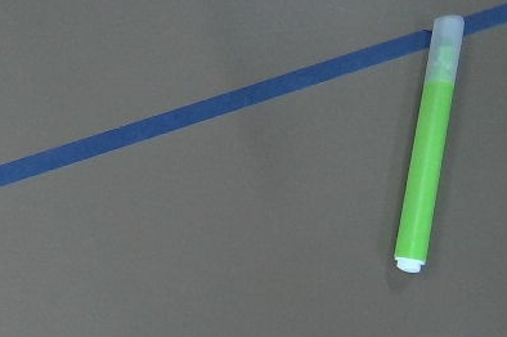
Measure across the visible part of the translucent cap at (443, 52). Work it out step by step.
True span ≈ 3.4 cm
Opposite edges: (439, 79), (450, 16)
Span in pixels = √((450 − 439)² + (79 − 16)²) = 64 px
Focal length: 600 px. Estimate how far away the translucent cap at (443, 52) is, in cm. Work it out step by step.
Distance = focal length × true span ÷ span in pixels = 600 × 3.4 ÷ 64 = 31.9 cm
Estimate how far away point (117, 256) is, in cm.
29.8
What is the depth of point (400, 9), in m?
0.32
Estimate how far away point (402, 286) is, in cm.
31.3
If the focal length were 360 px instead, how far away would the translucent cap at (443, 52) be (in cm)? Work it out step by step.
Distance = focal length × true span ÷ span in pixels = 360 × 3.4 ÷ 64 = 19.1 cm
